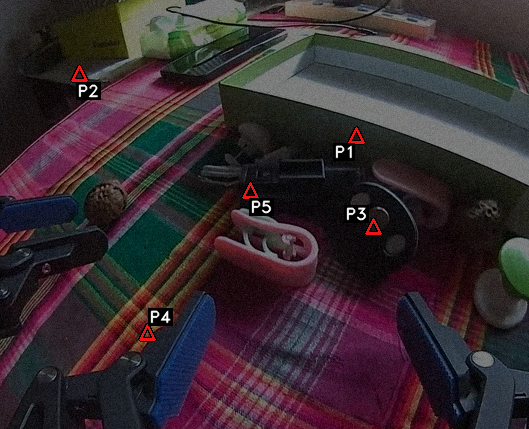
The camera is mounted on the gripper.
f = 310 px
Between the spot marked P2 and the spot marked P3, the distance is 52 cm.
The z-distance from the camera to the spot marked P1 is 17 cm.
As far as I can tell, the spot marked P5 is 16 cm from the camera.
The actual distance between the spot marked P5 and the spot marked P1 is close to 7 cm.
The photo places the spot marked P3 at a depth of 14 cm.
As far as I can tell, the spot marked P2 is 42 cm from the camera.
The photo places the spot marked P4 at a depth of 13 cm.
